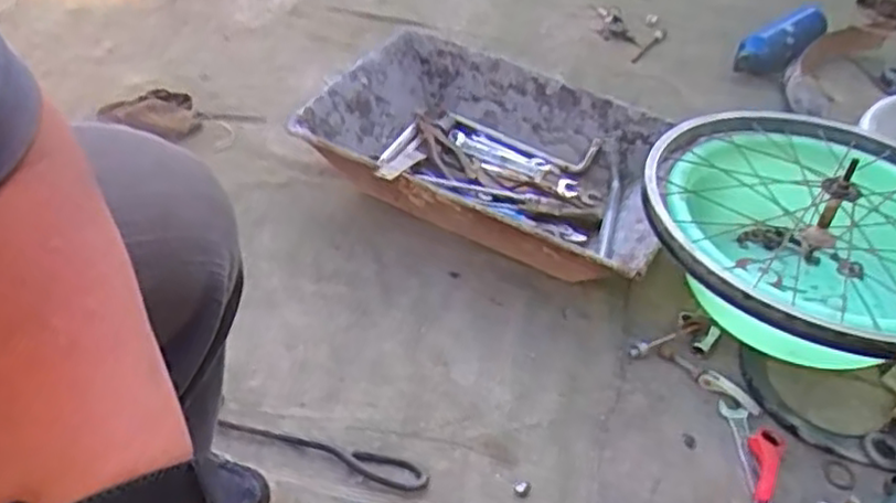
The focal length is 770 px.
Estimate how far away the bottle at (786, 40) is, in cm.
122.5
